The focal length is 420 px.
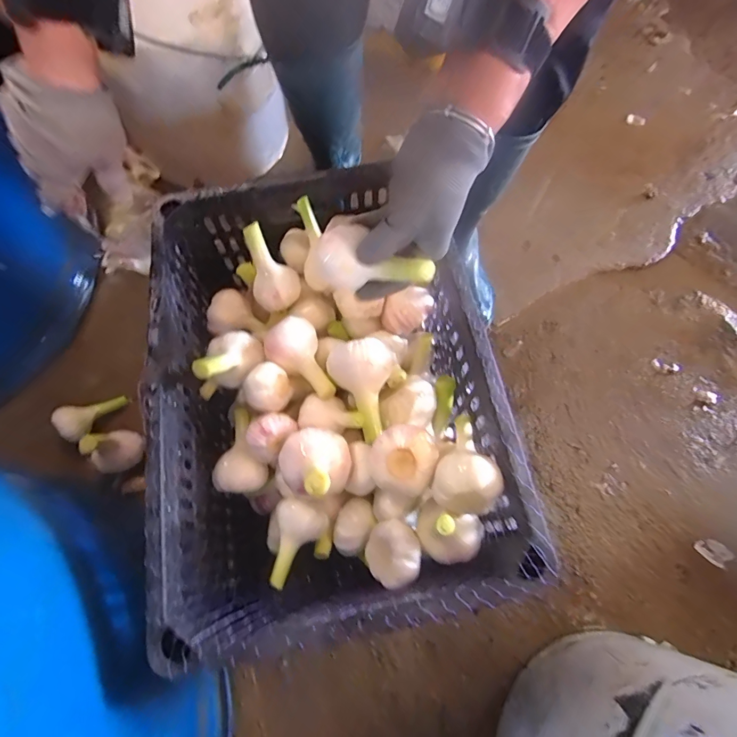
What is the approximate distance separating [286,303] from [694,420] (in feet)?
1.89

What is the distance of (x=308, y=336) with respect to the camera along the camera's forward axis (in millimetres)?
433

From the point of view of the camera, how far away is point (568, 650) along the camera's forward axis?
0.45 metres

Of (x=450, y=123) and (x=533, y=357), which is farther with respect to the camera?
(x=533, y=357)

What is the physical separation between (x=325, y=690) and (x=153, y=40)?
30.37 inches

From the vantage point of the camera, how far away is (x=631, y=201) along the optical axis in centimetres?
72.6

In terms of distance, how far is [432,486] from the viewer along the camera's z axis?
368 mm

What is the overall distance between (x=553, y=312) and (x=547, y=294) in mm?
32

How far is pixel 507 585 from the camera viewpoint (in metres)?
0.30

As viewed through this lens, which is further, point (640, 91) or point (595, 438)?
point (640, 91)

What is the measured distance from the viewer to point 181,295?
0.44 meters

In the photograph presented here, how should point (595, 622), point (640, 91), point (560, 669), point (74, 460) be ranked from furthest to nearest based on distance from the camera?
point (640, 91) > point (74, 460) > point (595, 622) > point (560, 669)

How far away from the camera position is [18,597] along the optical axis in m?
0.28

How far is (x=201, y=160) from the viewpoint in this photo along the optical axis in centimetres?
67.3

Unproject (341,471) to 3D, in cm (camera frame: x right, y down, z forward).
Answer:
(-2.5, 9.5, 38.8)

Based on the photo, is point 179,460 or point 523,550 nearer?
point 523,550

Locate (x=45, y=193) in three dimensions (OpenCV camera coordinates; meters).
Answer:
(-0.298, -0.161, 0.388)

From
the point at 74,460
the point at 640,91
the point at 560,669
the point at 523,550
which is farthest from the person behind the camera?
the point at 640,91

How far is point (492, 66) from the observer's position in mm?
273

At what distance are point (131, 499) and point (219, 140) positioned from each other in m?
0.54

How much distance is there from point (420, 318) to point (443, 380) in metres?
0.07

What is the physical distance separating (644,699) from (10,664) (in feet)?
1.41

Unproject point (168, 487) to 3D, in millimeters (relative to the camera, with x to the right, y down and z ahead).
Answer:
(-164, 97, 345)
